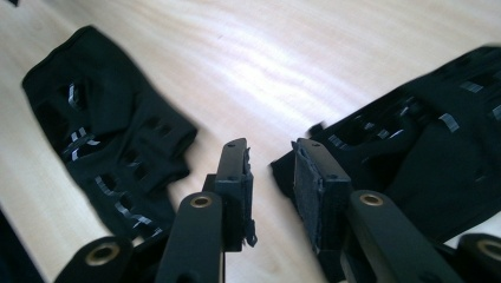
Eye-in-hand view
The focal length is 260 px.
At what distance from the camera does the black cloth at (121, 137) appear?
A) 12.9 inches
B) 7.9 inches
B
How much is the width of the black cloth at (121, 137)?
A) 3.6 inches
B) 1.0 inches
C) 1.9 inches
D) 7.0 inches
A
